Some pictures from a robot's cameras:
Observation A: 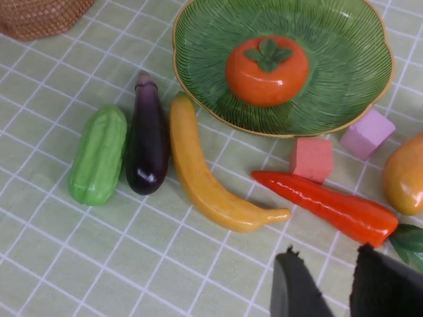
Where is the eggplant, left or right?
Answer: left
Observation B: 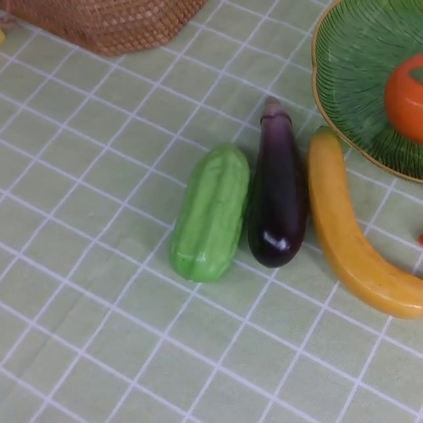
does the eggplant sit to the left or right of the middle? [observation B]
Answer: right
